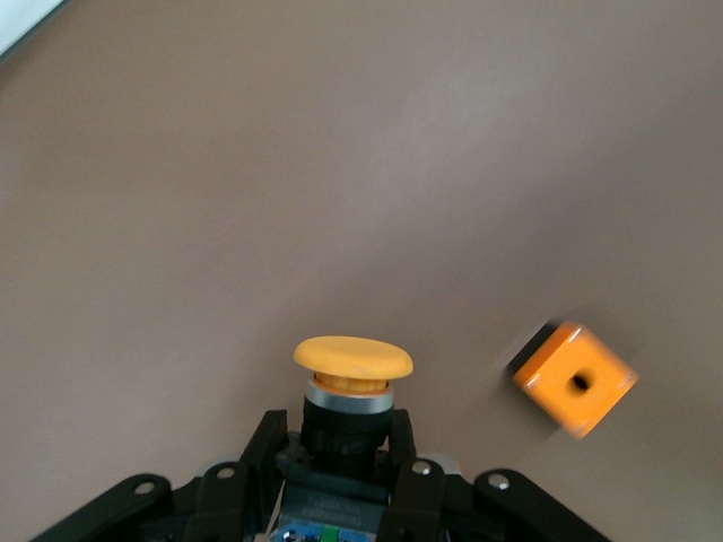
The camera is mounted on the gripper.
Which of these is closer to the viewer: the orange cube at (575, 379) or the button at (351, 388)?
the button
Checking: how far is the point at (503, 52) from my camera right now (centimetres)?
about 45.6 centimetres
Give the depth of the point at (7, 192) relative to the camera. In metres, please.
about 0.466 metres
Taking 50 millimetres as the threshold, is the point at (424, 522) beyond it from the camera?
yep
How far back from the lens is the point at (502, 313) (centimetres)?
about 46.9 centimetres
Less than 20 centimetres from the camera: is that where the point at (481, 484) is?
yep
